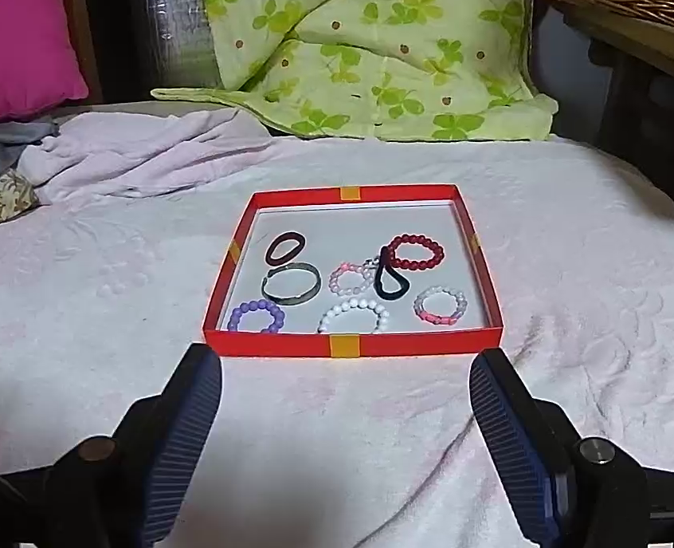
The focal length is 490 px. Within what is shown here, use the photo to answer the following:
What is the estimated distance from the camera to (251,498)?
1.071 feet

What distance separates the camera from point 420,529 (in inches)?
11.77

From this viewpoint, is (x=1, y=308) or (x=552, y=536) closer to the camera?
(x=552, y=536)

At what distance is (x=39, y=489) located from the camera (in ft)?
0.227

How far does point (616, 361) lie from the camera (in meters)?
0.393

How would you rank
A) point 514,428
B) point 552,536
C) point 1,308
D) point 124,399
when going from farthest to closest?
point 1,308 > point 124,399 > point 514,428 > point 552,536

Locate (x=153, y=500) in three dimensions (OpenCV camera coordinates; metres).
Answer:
(-0.031, 0.039, 0.073)

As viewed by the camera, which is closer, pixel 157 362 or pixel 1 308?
pixel 157 362

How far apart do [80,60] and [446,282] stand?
38.26 inches

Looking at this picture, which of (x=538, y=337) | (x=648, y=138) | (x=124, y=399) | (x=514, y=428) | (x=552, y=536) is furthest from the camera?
(x=648, y=138)

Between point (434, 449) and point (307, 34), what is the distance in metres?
0.918

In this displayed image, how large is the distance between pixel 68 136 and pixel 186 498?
2.485 feet

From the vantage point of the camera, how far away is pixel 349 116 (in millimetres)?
895

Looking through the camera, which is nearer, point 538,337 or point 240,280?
point 538,337

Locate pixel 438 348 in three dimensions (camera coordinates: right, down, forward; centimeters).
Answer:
(8.8, 6.5, 41.8)

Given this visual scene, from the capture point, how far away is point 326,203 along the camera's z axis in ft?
2.071

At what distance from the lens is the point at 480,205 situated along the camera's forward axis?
2.073ft

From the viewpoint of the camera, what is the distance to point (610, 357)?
399 mm

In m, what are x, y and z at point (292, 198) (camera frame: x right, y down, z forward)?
(-0.058, -0.098, 0.630)

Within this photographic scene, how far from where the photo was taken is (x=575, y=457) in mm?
78

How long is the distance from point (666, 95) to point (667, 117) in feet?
0.348

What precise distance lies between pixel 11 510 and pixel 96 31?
1.234 metres

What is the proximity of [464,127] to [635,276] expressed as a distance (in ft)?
1.466
